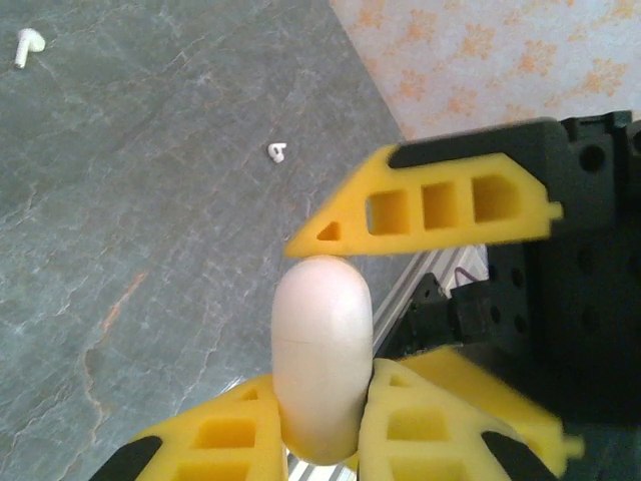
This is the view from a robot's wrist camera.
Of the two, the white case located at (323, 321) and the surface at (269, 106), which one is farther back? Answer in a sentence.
The surface at (269, 106) is the farther one.
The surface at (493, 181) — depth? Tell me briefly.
About 9.1 centimeters.
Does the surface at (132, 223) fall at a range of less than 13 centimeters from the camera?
no
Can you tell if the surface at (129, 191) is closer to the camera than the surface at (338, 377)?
no
